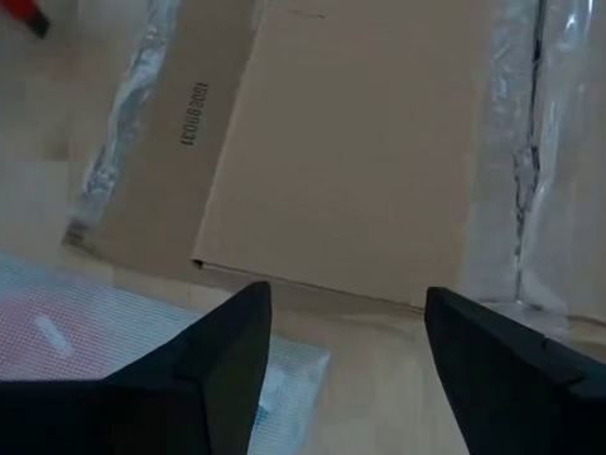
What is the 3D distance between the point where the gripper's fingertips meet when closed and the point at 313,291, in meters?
0.096

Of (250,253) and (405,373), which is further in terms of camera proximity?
(405,373)

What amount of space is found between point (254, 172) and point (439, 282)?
105mm

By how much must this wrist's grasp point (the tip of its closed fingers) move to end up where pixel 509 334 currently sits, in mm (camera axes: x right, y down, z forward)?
(26, 1, -34)

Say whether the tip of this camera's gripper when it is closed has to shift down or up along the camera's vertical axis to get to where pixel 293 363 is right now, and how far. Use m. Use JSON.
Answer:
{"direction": "down", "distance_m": 0.097}

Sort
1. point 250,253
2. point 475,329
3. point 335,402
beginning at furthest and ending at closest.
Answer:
point 335,402 → point 250,253 → point 475,329

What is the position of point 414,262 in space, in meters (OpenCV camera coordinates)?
(0.054, 0.017, 0.196)

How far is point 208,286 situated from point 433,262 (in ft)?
0.733

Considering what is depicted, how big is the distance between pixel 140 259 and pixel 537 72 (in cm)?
32.7

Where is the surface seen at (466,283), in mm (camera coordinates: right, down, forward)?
(79, 27, 195)

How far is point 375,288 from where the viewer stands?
192 mm

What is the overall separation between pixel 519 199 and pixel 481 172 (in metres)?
0.023

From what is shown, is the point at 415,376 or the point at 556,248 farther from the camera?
the point at 415,376

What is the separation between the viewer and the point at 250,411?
0.277 feet

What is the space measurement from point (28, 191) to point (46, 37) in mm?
163

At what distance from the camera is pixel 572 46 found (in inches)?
8.97

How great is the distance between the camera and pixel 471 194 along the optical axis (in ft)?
0.677

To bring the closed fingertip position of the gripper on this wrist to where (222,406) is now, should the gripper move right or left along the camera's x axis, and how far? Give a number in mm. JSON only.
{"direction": "left", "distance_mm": 26}

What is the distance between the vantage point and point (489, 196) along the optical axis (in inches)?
8.12

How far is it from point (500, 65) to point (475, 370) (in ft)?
0.675

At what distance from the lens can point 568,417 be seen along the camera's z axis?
0.181 ft

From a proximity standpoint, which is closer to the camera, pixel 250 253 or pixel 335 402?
pixel 250 253

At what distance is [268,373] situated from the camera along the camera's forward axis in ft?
1.139

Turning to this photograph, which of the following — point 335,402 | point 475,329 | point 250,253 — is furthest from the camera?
point 335,402

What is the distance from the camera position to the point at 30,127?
38.5 cm

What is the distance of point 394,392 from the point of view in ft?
1.149

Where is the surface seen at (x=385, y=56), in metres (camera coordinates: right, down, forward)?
(0.046, -0.095, 0.227)
